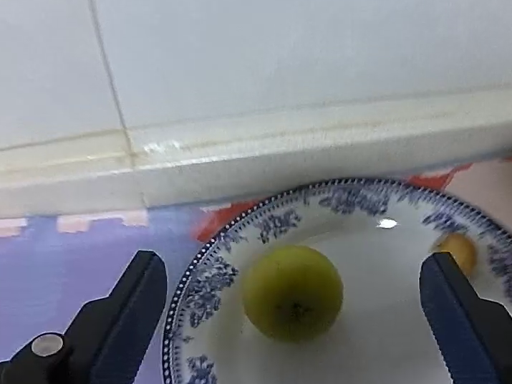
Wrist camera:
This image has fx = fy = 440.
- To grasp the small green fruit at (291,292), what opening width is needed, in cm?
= 4.8
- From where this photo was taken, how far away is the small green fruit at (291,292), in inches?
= 7.7
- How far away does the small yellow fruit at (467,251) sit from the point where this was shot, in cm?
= 23.5
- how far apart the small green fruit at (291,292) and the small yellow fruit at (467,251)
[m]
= 0.109
